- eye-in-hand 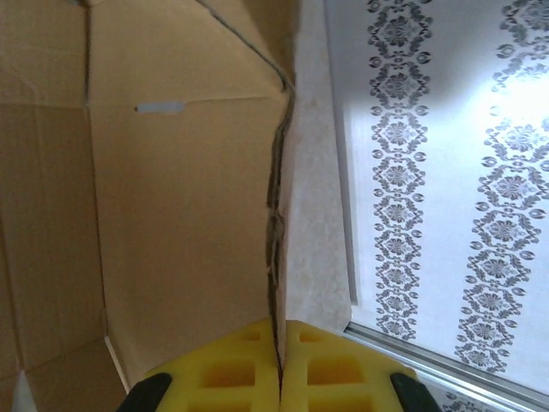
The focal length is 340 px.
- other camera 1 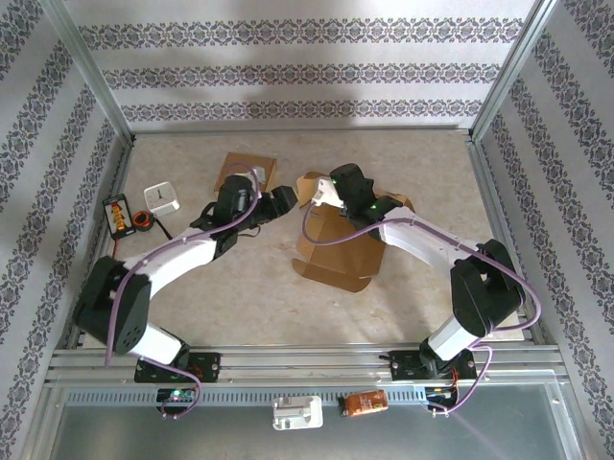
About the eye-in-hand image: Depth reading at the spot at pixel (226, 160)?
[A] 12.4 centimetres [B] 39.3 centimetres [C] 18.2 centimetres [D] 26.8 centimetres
A
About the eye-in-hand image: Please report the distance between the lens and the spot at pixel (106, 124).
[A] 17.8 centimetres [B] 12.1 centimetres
A
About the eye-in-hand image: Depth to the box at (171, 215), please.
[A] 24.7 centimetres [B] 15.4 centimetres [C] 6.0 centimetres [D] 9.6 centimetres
B
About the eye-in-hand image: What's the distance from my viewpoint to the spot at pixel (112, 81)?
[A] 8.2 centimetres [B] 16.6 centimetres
B
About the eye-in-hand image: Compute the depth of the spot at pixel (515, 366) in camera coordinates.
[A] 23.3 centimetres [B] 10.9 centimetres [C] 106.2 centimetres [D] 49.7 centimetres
D
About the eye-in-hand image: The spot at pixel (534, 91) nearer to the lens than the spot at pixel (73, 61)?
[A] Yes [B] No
B
